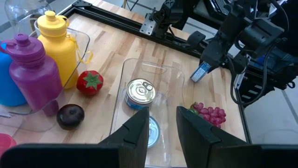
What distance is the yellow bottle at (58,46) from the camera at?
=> 0.307 m.
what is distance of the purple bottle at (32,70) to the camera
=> 0.254 m.
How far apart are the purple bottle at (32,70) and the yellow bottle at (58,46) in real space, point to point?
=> 0.077 m.
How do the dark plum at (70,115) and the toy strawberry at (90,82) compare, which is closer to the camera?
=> The dark plum.
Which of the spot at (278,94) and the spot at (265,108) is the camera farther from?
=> The spot at (278,94).
